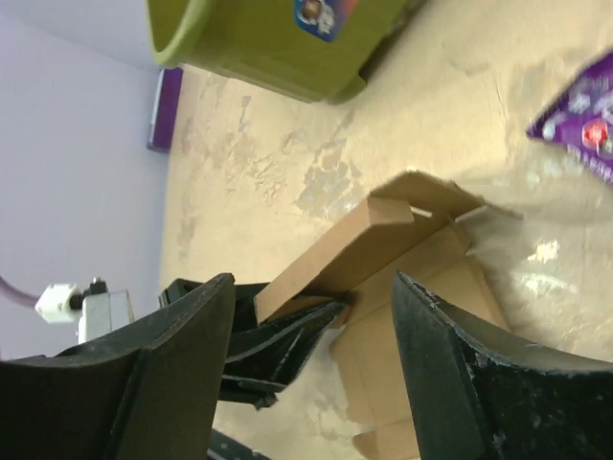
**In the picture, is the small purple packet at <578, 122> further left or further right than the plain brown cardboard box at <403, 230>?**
right

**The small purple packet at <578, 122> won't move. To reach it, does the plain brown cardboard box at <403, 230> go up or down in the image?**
up

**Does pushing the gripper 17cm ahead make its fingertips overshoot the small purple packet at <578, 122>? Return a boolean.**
True

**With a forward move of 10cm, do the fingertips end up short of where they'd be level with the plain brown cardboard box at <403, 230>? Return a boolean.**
False

